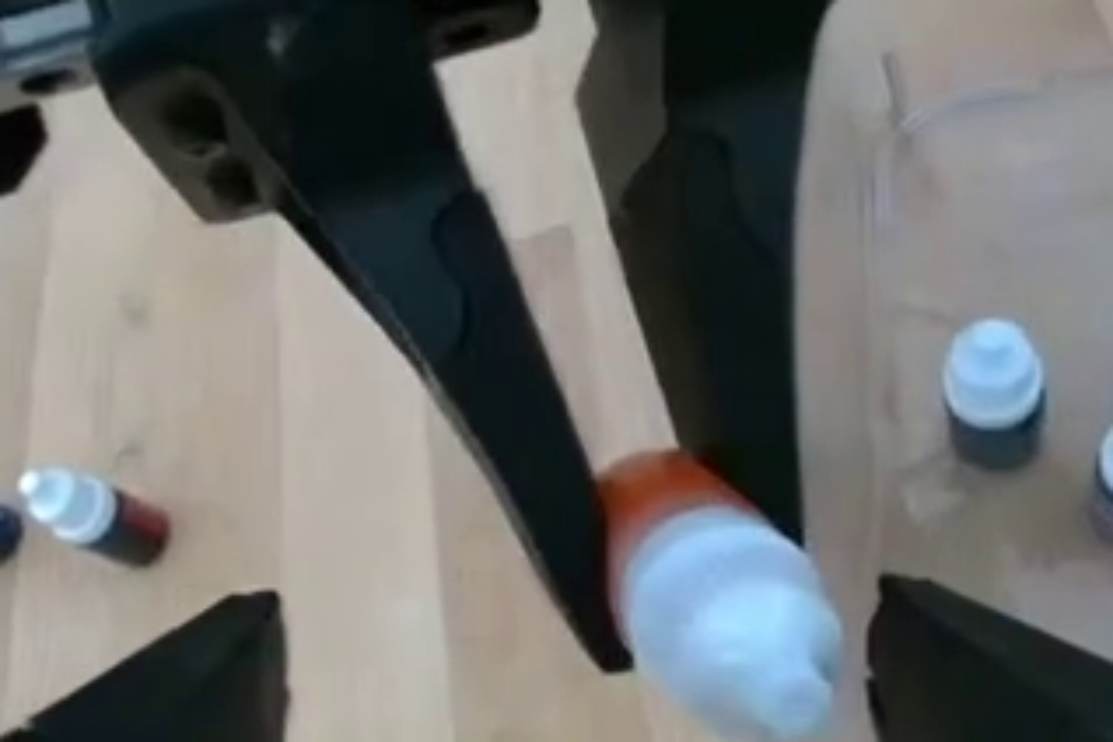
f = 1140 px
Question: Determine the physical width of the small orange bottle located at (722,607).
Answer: about 0.019 m

